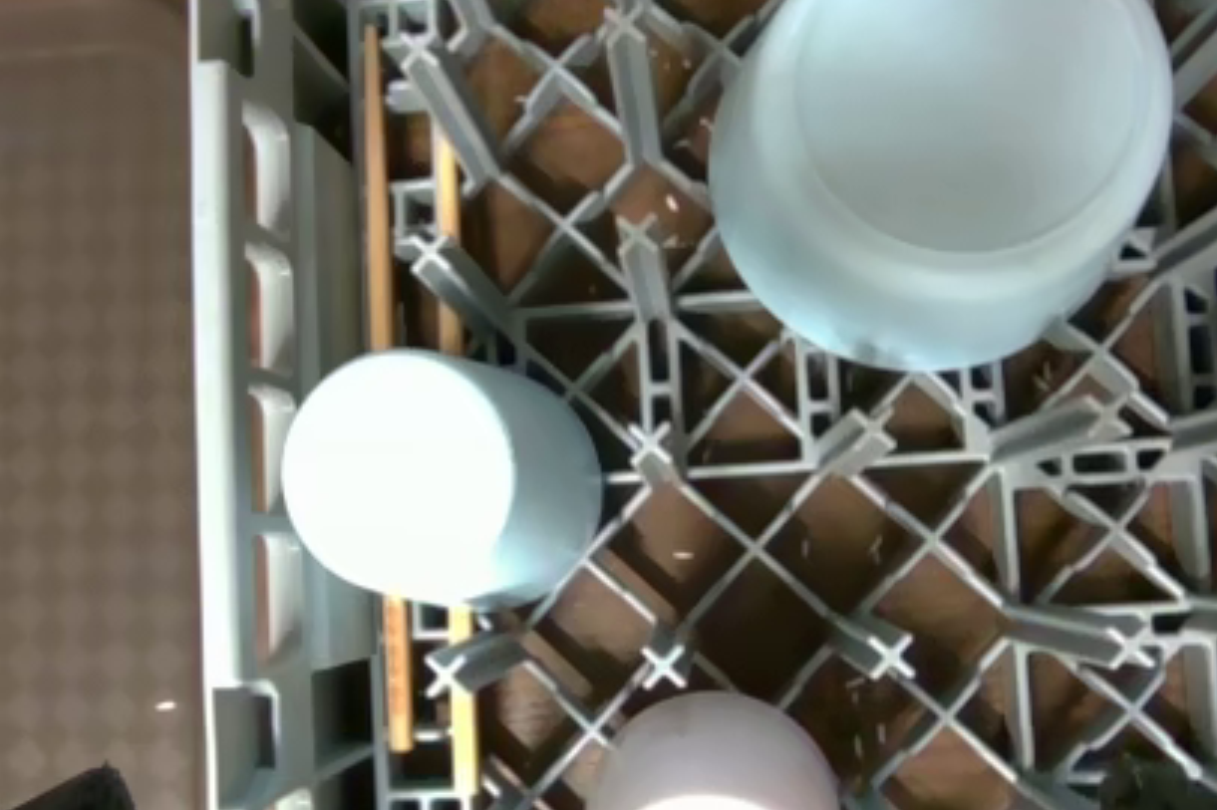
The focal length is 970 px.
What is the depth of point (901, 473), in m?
0.30
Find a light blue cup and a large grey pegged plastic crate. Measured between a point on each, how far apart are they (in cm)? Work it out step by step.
Light blue cup: pixel (441, 479), depth ~ 22.4 cm
Large grey pegged plastic crate: pixel (231, 563), depth ~ 23.8 cm
Difference in the image plane ~ 5.8 cm
Depth difference = 23.8 - 22.4 = 1.4 cm
Distance = sqrt(difference in the image plane**2 + depth difference**2) = sqrt(5.8**2 + 1.4**2) = 6.0 cm
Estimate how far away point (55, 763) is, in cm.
34.2
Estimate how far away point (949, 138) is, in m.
0.23
